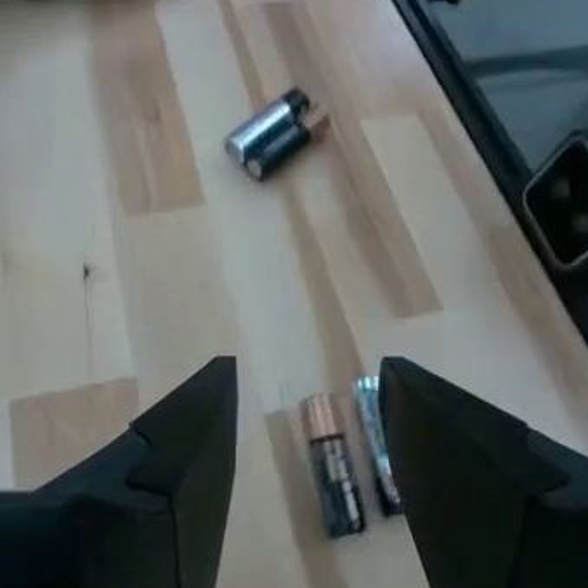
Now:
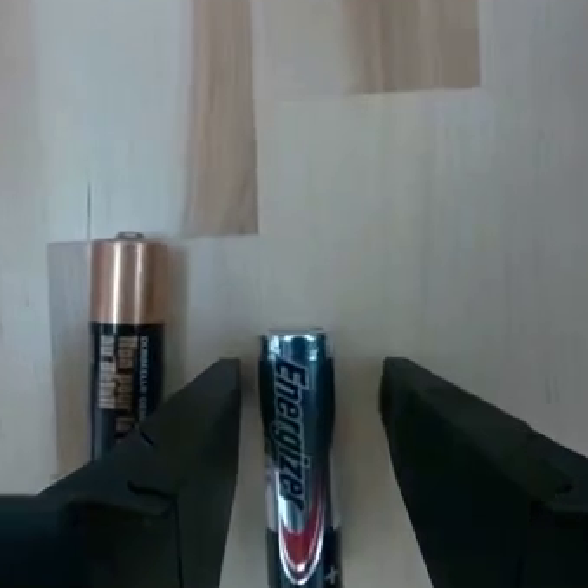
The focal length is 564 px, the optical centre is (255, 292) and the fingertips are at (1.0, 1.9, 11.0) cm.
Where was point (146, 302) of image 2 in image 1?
[334, 423]
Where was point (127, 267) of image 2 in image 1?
[322, 408]
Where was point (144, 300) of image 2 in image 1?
[334, 422]
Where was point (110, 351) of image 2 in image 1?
[330, 448]
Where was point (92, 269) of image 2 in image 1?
[302, 414]
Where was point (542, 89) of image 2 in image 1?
[470, 317]
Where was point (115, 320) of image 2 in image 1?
[324, 434]
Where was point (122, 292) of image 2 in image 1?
[323, 420]
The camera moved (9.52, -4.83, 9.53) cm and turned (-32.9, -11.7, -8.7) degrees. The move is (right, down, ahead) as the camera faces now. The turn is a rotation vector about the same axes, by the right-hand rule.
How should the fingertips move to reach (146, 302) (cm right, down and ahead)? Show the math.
In image 1: (334, 423)
Lens distortion: small
With the camera's turn undone = (334, 423) rotated by (32.9, 11.7, 8.7) degrees = (467, 109)
Disparity in x = 467 - 146 = 321 px
Pixels from centre = 467 - 255 = 212 px
Depth = (focal length · move right - pixels from centre · move ahead) / disparity = (564 · 9.52 - 212 · 9.53) / 321 = (5369.28 - 2020.36) / 321 = 3348.92 / 321 = 10.4 cm
Right of the camera = (x - centre x) · depth / focal length = (146 - 255) · 10.4 / 564 = -2.0 cm
Down from the camera = (y - centre y) · depth / focal length = (302 - 292) · 10.4 / 564 = 0.2 cm
Offset = (right, down, depth) - fingertips = (-2.0, 0.2, 10.4) - (1.0, 1.9, 11.0) = (-3.0, -1.7, -0.6) cm
Between the fingers? no
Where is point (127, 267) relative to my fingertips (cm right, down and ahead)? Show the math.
In image 1: (322, 408)
Lens distortion: small
With the camera's turn undone = (322, 408) rotated by (32.9, 11.7, 8.7) degrees = (459, 90)
Disparity in x = 459 - 127 = 332 px
Pixels from centre = 459 - 255 = 204 px
Depth = (focal length · move right - pixels from centre · move ahead) / disparity = (564 · 9.52 - 204 · 9.53) / 332 = (5369.28 - 1944.12) / 332 = 3425.16 / 332 = 10.3 cm
Right of the camera = (x - centre x) · depth / focal length = (127 - 255) · 10.3 / 564 = -2.3 cm
Down from the camera = (y - centre y) · depth / focal length = (267 - 292) · 10.3 / 564 = -0.5 cm
Offset = (right, down, depth) - fingertips = (-2.3, -0.5, 10.3) - (1.0, 1.9, 11.0) = (-3.3, -2.4, -0.7) cm
Between the fingers? no
